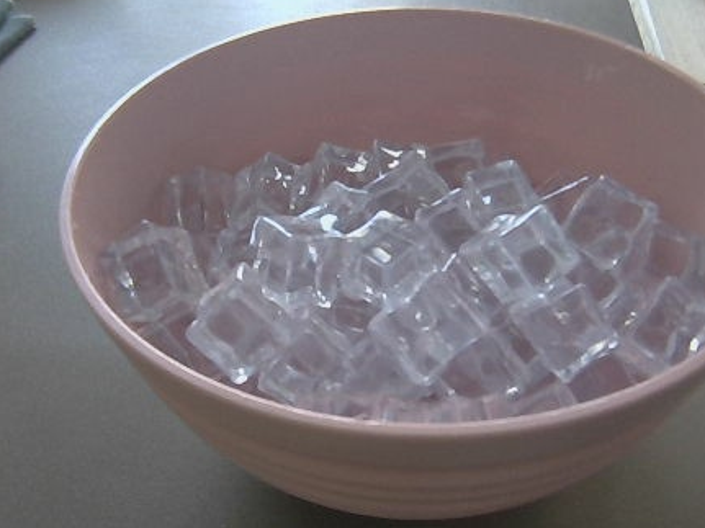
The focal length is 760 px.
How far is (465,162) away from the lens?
0.285 meters

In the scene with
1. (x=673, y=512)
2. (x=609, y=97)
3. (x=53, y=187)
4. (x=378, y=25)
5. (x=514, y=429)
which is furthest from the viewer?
(x=53, y=187)

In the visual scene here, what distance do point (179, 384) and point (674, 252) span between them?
0.153m

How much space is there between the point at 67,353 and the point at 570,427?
0.217m

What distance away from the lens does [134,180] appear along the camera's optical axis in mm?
242

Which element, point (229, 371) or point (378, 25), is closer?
point (229, 371)

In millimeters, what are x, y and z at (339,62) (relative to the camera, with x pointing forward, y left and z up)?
(284, 5, 73)

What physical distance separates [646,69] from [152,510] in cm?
21.6

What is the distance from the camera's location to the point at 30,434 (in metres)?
0.271

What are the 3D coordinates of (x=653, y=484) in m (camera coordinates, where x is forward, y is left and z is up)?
(0.247, -0.099, -0.073)

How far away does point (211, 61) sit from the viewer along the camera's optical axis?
26.2 centimetres

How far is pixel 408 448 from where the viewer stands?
14.9 cm

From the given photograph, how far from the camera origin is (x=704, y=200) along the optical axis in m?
0.229

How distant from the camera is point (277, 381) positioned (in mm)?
206

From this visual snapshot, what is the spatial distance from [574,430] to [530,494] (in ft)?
0.123

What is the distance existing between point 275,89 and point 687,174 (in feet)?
0.465

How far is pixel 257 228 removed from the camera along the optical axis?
0.246m

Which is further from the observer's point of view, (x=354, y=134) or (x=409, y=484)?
(x=354, y=134)

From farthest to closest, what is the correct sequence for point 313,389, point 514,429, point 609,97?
1. point 609,97
2. point 313,389
3. point 514,429

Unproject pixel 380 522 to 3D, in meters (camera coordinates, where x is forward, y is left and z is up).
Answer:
(0.240, -0.009, -0.083)

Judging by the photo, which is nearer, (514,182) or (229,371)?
(229,371)

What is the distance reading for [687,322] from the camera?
0.205 meters
